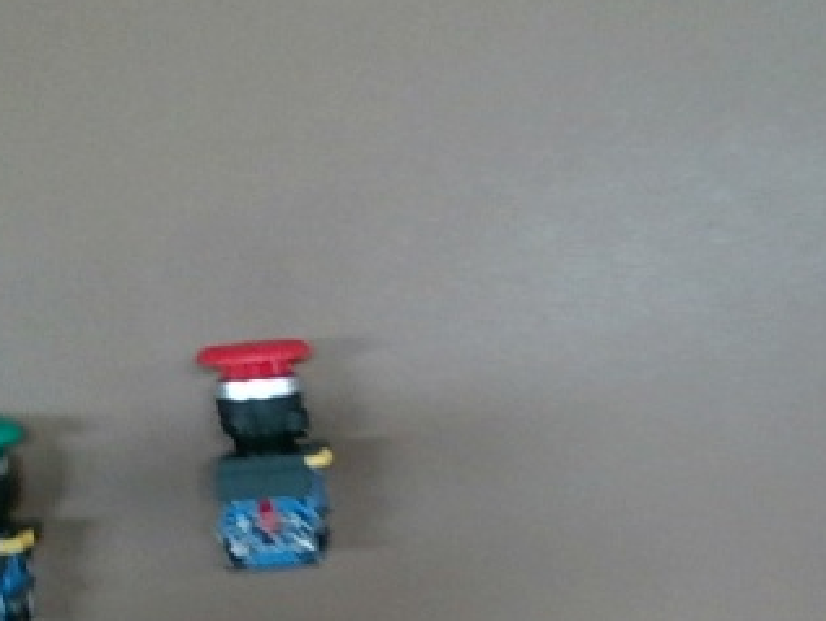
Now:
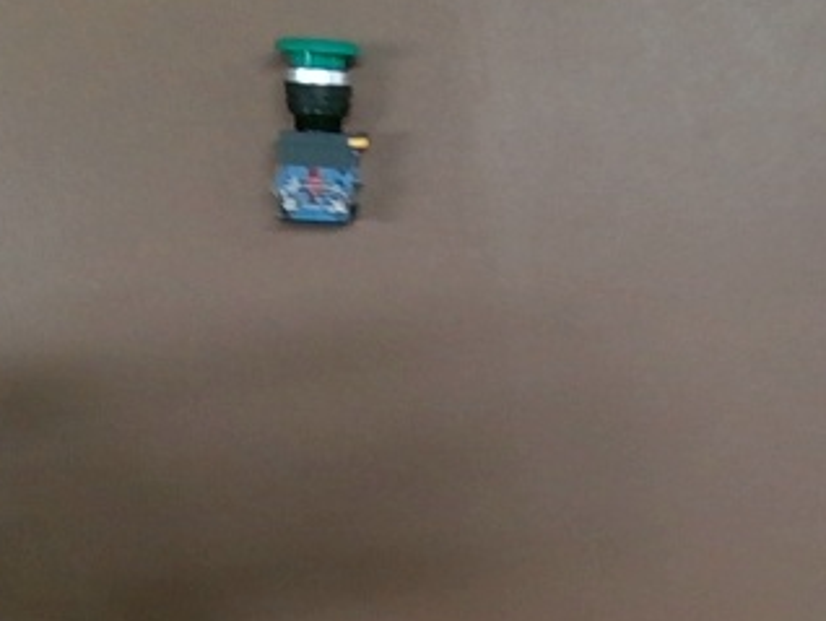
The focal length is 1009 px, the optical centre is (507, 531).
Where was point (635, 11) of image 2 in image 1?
[369, 386]
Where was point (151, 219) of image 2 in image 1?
out of view
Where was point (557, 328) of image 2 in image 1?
out of view
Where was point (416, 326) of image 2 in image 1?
out of view
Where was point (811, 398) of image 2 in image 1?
out of view
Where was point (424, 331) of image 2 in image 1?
out of view
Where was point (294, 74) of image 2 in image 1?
out of view
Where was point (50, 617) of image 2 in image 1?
out of view
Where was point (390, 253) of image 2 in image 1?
out of view
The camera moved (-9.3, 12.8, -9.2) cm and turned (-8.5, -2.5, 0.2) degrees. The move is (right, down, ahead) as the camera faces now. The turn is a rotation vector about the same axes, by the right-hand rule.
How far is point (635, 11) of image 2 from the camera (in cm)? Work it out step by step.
Same point in image 1: (369, 386)
Lens distortion: small
Corrected for the turn = (369, 386) rotated by (8.5, 2.5, -0.2) degrees = (409, 230)
Disparity in x = 409 - 635 = -226 px
Pixels from centre = 409 - 507 = -98 px
Depth = (focal length * move right - pixels from centre * move ahead) / disparity = (1009 * (-9.3) - (-98) * (-9.2)) / (-226) = (-9383.7 - 901.6) / (-226) = -10285.3 / (-226) = 45.5 cm
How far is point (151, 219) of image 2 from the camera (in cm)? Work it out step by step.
Same point in image 1: out of view, so can't triangulate
Depth ≈ 48.8 cm
